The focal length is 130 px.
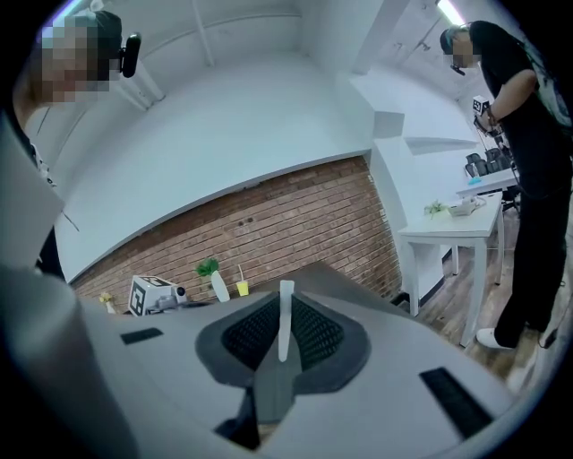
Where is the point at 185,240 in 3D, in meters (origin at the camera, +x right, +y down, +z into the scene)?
(-0.762, 0.114, 0.891)

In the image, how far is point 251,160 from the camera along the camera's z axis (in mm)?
816

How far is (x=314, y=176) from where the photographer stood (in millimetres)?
987

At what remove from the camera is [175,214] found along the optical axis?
0.819m

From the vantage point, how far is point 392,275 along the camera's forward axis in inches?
39.36

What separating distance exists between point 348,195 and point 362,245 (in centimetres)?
40.7

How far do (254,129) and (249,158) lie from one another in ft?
0.790

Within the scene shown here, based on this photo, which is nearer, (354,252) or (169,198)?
(169,198)

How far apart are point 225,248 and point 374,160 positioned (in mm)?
1351

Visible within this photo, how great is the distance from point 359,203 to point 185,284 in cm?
152.5

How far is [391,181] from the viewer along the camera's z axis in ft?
2.760

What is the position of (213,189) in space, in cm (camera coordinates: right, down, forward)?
(-46.2, -23.1, 79.0)

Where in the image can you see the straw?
[285, 333]

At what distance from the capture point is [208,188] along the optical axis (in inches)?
30.99

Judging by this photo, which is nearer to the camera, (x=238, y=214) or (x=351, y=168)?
(x=238, y=214)

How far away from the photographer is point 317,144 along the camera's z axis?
0.859m

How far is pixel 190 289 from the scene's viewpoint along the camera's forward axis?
0.870 m

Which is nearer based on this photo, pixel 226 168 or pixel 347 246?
pixel 226 168
